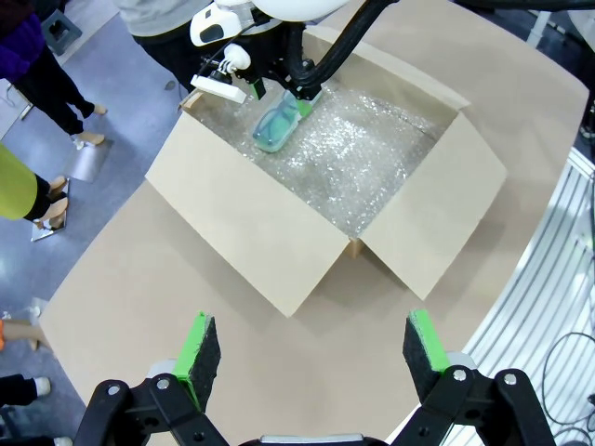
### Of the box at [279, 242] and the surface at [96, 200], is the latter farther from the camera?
yes

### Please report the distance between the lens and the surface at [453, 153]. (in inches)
Somewhere near 16.6 inches.

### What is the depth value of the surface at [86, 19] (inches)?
Looks like 98.8 inches.

